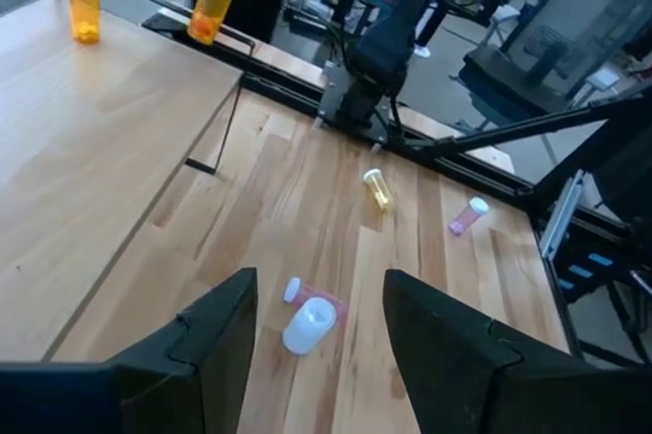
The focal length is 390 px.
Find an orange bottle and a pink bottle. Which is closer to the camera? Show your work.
Orange bottle: at (81, 34), depth ≈ 34.0 cm
Pink bottle: at (476, 209), depth ≈ 54.9 cm
Comparison: 34.0 < 54.9
Closer: orange bottle
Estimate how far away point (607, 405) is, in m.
0.041
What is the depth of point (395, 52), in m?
0.566
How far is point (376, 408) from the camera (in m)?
0.374
